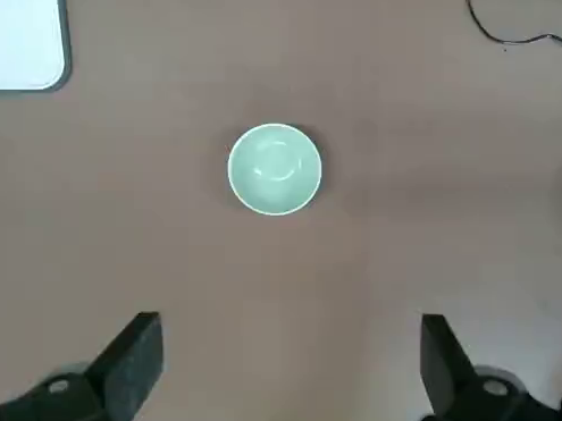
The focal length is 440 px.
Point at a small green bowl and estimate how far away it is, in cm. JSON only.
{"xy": [274, 163], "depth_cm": 59.9}
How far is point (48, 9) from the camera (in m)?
0.562
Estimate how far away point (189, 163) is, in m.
0.615
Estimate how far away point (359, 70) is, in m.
0.599
